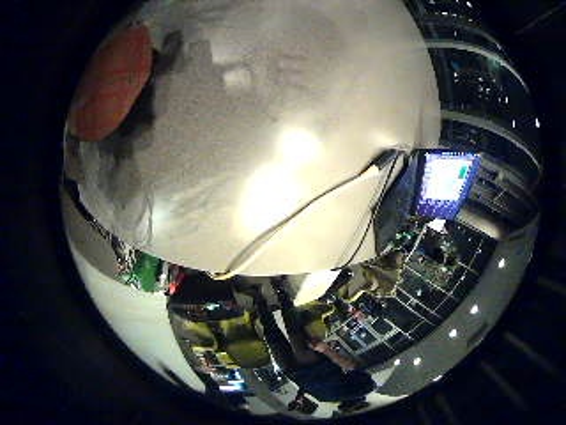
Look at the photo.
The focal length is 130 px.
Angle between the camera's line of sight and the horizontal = 50 degrees
